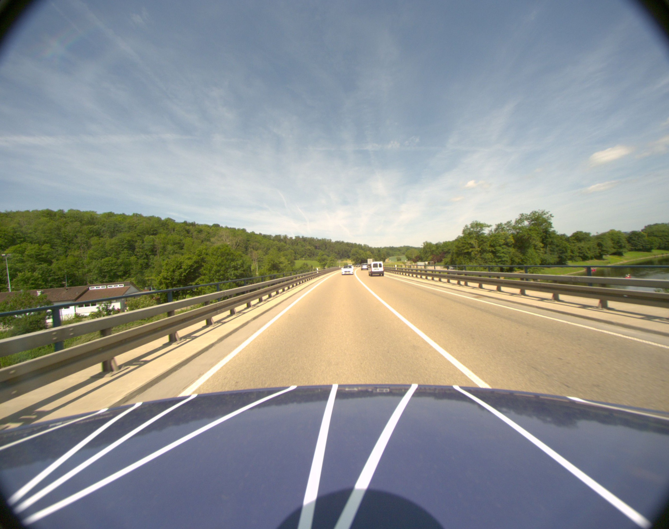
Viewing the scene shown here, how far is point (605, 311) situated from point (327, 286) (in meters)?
14.0

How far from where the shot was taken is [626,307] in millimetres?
5291

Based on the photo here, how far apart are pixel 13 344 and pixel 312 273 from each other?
155 feet

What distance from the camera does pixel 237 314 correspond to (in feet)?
27.2

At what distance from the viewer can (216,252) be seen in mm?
47370

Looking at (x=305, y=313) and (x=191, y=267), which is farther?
(x=191, y=267)

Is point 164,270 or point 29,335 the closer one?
point 29,335

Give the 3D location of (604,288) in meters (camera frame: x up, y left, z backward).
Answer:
(-0.53, -6.79, -5.94)

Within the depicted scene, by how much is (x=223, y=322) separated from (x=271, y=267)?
6742 centimetres

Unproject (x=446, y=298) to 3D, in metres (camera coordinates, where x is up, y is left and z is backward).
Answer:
(-1.42, -4.97, -10.58)

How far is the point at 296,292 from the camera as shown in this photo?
14468 mm

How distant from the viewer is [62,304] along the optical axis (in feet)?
176

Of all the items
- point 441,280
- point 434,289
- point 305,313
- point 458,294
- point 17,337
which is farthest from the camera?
point 17,337

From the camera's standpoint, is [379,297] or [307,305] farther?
[379,297]

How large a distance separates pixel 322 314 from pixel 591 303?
7.38m

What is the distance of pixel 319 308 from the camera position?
30.2ft

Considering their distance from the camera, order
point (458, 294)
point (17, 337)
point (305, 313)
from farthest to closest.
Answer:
1. point (17, 337)
2. point (458, 294)
3. point (305, 313)

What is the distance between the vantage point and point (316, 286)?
1837 centimetres

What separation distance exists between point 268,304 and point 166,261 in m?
67.7

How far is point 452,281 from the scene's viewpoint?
44.6 ft

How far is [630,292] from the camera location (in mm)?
5383

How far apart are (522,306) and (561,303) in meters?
1.10

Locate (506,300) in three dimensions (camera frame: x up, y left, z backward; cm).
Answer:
(-125, -644, -888)
